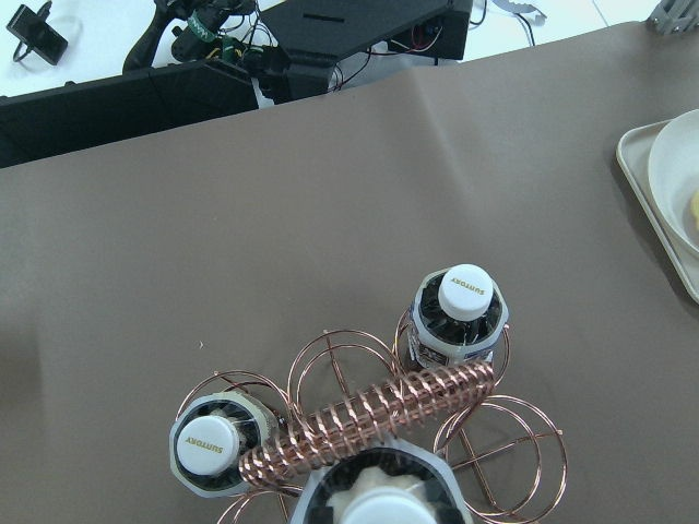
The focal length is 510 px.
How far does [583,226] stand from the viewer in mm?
529

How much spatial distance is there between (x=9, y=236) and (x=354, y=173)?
366mm

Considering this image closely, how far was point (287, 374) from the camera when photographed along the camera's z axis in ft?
1.568

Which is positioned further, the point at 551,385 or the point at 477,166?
the point at 477,166

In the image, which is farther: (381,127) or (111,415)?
(381,127)

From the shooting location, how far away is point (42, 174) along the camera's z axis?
551 mm

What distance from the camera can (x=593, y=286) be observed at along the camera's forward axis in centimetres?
50.7

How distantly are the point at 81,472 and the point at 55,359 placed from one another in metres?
0.108

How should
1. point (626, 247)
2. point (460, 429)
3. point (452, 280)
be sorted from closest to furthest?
1. point (452, 280)
2. point (460, 429)
3. point (626, 247)

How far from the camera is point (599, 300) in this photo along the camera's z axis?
502 mm

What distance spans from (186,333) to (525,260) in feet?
1.132

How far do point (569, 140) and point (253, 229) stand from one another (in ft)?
1.184

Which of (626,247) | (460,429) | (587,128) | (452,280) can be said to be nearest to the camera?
(452,280)

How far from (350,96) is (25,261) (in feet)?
1.271

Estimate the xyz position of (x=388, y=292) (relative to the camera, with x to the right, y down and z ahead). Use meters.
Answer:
(0.038, 0.027, 0.505)

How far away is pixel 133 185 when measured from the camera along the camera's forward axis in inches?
21.48

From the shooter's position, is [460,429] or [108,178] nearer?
[460,429]

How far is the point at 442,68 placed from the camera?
0.600 m

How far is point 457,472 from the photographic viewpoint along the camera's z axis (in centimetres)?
45.0

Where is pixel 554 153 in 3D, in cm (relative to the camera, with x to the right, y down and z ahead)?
(22.5, -12.3, 56.0)

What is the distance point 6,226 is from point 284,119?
31.5cm

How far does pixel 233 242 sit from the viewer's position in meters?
0.523

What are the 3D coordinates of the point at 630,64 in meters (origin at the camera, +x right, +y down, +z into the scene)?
(0.334, -0.238, 0.602)
